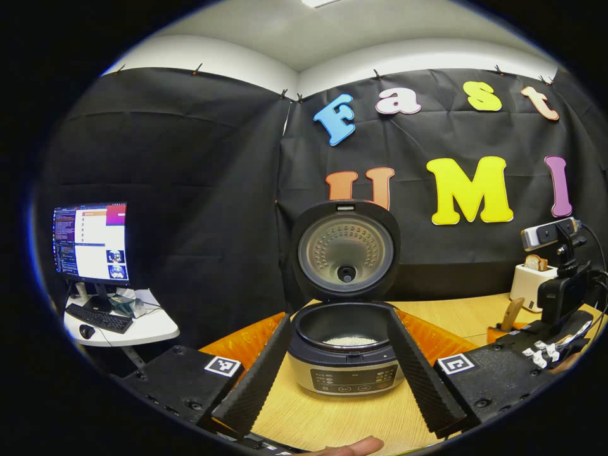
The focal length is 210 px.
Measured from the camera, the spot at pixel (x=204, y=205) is 82cm away.
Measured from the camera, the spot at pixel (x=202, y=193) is 82cm away.
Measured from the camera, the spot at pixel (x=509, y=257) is 44cm away.
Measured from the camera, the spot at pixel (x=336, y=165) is 92cm away.
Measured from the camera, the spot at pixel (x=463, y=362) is 5cm away.
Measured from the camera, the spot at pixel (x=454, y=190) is 58cm away.
